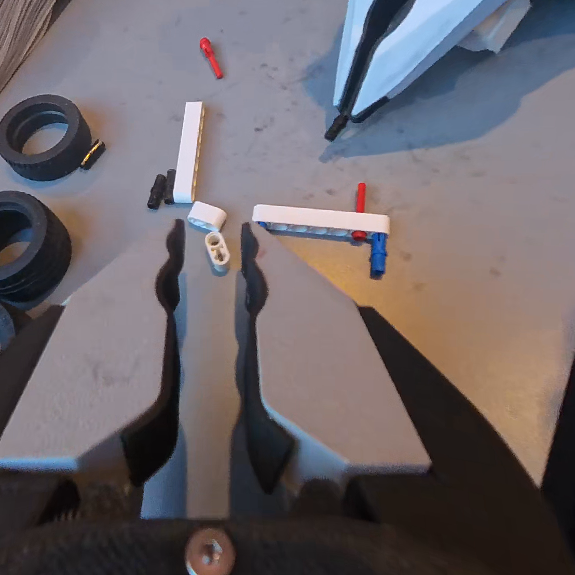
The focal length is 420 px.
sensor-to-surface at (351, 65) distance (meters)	0.171
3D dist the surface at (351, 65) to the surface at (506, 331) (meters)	0.117
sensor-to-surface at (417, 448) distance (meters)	0.072
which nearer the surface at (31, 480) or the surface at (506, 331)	surface at (31, 480)
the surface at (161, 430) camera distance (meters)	0.071
